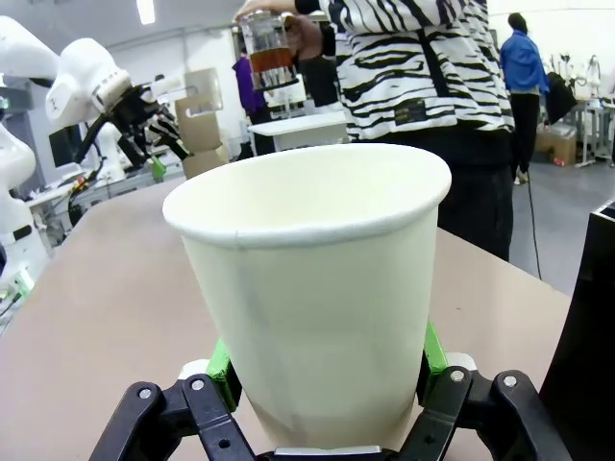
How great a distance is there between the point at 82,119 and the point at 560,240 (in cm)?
264.4

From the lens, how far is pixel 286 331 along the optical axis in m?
0.076

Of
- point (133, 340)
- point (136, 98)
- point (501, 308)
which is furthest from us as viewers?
point (136, 98)

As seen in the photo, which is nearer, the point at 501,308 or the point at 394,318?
the point at 394,318

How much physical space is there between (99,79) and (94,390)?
21.34 inches

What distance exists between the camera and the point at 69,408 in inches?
8.69

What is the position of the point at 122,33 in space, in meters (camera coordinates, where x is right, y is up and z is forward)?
(-2.981, 3.297, 4.367)

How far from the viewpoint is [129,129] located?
1.816 feet

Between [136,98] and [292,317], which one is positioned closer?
[292,317]

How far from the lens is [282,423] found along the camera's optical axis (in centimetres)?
9.9

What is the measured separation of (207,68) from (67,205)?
4780mm

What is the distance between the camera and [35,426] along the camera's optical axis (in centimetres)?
19.8

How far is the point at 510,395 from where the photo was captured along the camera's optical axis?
0.079 m

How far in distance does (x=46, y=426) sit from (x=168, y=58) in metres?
6.794

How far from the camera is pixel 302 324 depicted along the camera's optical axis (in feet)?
0.245

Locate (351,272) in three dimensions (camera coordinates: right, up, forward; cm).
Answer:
(0.8, -0.7, 6.8)

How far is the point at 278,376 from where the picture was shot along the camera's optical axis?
0.086 meters

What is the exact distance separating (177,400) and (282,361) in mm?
39

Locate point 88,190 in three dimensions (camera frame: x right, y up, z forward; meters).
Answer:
(-1.413, 0.306, 1.935)

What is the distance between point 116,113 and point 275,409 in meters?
0.616

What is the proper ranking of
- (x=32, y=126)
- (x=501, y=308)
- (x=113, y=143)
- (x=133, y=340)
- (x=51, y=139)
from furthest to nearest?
(x=32, y=126)
(x=51, y=139)
(x=113, y=143)
(x=133, y=340)
(x=501, y=308)

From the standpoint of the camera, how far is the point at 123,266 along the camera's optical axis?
0.469 meters

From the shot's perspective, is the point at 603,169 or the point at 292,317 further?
the point at 603,169
